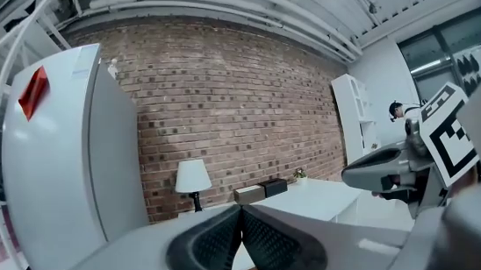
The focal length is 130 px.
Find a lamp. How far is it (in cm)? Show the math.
Pixel: (192, 179)
Opposite edges: (176, 182), (209, 187)
Size in pixels = sqrt((209 - 176)^2 + (187 - 182)^2) = 33 px
Physical size ≈ 19.2 cm
Depth = focal length * physical size / size in pixels = 130 * 19.2 / 33 = 75.6 cm
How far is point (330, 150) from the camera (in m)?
1.542
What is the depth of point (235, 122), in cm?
108.5
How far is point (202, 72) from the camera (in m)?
1.031
